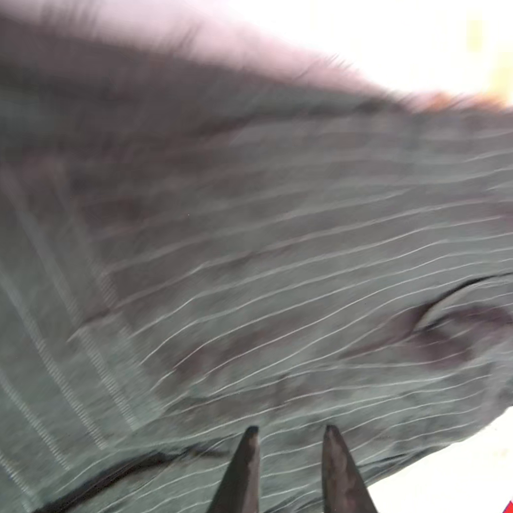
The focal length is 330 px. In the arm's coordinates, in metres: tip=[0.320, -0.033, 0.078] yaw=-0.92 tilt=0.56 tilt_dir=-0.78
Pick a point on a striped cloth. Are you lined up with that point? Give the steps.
Striped cloth: pixel (295, 250)
Going straight down, the gripper lands at: (210, 320)
Error right in the image ≈ 0.042 m
Error up in the image ≈ 0.024 m
Image right, in the arm's axes = (cos(yaw), sin(yaw)) = (cos(-0.92), sin(-0.92)) = (0.606, -0.796)
Image up, in the arm's axes = (-sin(yaw), cos(yaw)) = (0.796, 0.606)
Move = error right * image right + error up * image up = 0.042 * (0.606, -0.796) + 0.024 * (0.796, 0.606) = (0.045, -0.019) m
Goal = tip + move = (0.320, -0.033) + (0.045, -0.019) = (0.365, -0.052) m
Length of the move = sqrt(0.045^2 + (-0.019)^2) = 0.049 m
Lined up (within 0.02 m)? 0.049 >= 0.02, so no
